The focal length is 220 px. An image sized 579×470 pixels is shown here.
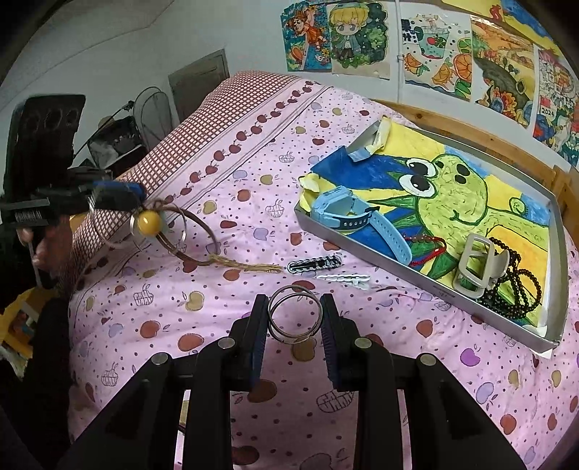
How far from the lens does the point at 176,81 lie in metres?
1.350

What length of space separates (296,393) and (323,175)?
0.803 feet

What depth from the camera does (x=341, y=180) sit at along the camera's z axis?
29.5 cm

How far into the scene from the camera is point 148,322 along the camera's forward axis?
5.97 inches

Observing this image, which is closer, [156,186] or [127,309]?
[127,309]

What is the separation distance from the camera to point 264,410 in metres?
0.102

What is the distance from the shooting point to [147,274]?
19.4 cm

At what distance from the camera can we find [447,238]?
0.684ft

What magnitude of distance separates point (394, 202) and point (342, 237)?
0.101 m

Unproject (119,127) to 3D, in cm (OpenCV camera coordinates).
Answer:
(-143.0, -97.5, 125.5)

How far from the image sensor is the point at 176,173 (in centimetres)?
28.4

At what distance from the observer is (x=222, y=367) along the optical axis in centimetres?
6.6

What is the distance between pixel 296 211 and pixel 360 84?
808mm

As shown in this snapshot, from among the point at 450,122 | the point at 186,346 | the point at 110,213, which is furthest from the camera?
the point at 450,122

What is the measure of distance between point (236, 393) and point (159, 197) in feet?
0.882

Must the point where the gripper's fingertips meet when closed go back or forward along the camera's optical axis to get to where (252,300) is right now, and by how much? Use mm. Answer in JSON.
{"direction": "forward", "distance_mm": 53}

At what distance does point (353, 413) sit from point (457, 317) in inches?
5.18

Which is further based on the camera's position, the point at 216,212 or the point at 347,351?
the point at 216,212

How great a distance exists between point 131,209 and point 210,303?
99 millimetres

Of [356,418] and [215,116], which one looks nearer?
[356,418]

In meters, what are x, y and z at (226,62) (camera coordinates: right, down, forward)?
(-0.396, -1.115, 0.988)

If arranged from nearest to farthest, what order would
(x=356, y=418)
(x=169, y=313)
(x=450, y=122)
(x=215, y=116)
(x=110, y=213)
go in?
(x=356, y=418) < (x=169, y=313) < (x=110, y=213) < (x=215, y=116) < (x=450, y=122)

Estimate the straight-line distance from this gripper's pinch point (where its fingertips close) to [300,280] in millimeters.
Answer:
75

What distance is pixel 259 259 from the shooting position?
23.2 centimetres

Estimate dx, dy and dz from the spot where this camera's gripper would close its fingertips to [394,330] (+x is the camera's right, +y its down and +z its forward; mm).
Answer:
(83, 34, 27)

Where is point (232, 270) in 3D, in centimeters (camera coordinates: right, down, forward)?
(-5.5, 2.6, 20.5)

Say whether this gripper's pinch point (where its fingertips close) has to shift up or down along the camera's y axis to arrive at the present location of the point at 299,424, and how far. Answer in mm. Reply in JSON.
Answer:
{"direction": "down", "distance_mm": 65}
